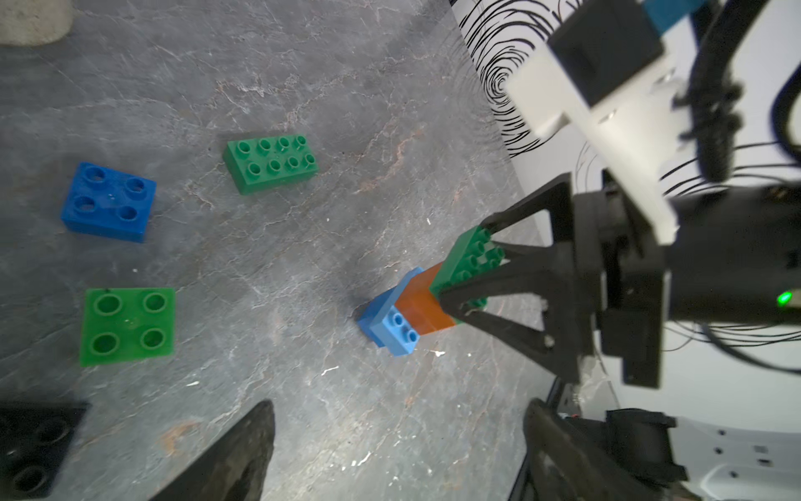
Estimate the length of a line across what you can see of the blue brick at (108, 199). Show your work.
Physical size ≈ 3.4 cm
Edge pixels: (100, 235), (116, 171)
Size in the image = √((116 − 100)² + (235 − 171)²) = 66 px
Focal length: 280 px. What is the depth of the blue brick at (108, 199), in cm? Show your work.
Distance = focal length × physical size ÷ size in the image = 280 × 3.4 ÷ 66 = 14.4 cm
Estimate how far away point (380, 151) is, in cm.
33.2
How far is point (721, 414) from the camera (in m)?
0.54
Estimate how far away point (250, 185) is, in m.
0.21
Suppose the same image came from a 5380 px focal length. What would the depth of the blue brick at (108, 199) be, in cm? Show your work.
Distance = focal length × physical size ÷ size in the image = 5380 × 3.4 ÷ 66 = 277.2 cm
